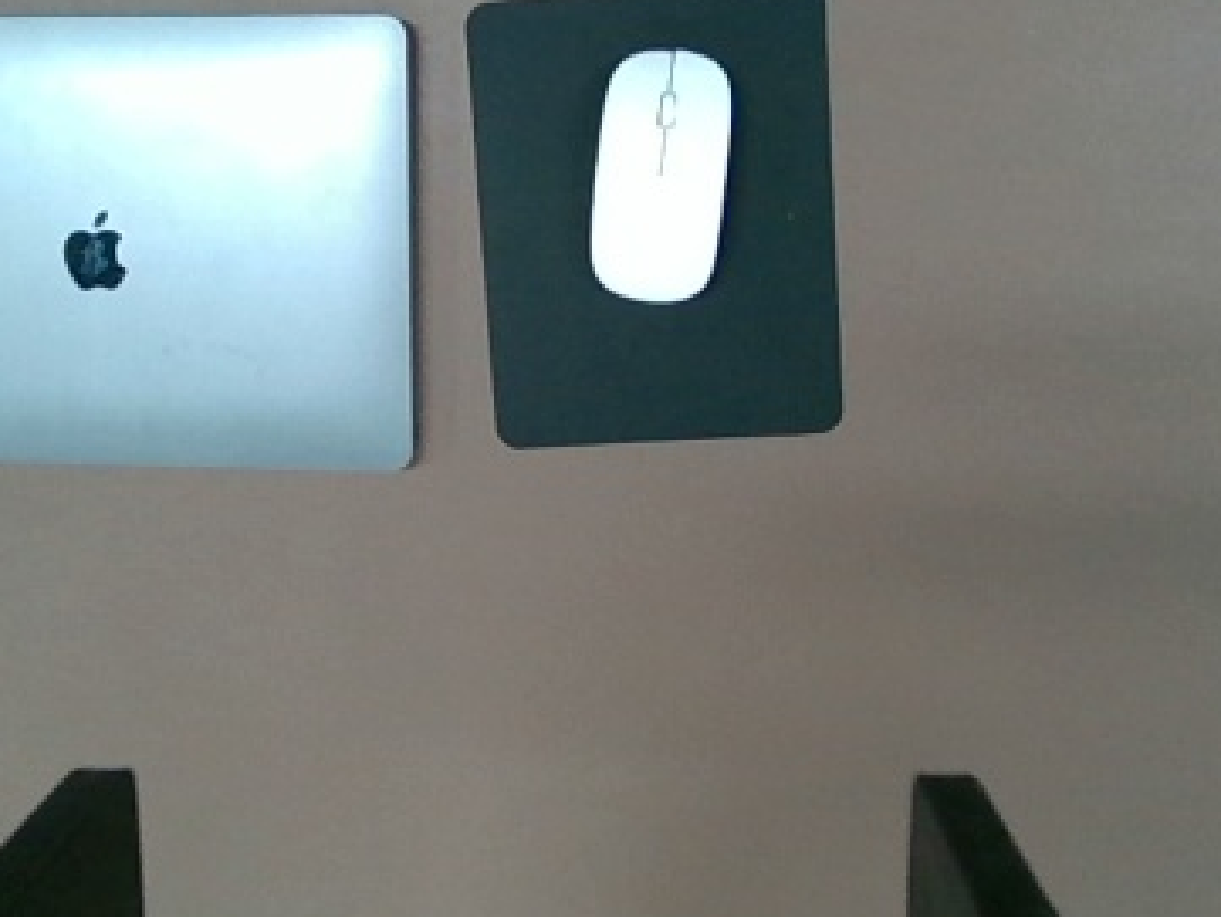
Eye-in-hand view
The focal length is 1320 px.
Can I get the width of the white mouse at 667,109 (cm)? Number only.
5.7
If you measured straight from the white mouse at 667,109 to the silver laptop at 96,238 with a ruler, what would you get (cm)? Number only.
27.6
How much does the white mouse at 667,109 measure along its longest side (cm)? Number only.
11.2
